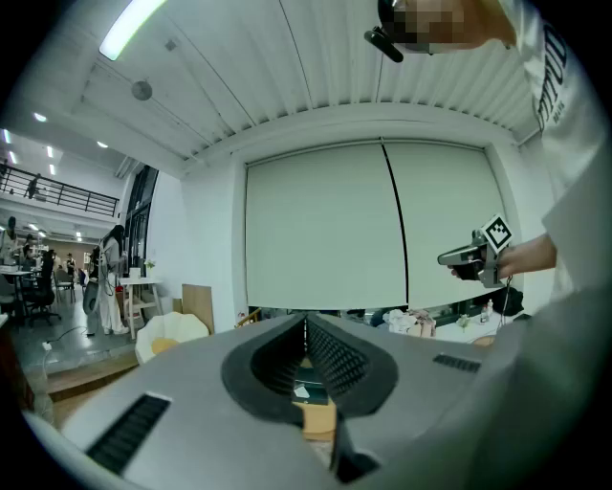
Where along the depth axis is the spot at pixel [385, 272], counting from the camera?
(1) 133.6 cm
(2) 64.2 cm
(1)
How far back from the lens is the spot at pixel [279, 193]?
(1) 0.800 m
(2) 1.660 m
(2)
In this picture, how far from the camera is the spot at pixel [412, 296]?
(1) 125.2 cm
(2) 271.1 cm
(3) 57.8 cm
(1)
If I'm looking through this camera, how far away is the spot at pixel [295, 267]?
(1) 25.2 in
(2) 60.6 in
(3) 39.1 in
(2)
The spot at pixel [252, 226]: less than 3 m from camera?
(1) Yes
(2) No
(1)
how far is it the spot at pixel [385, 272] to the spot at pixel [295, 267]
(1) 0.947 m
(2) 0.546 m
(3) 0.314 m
(1)
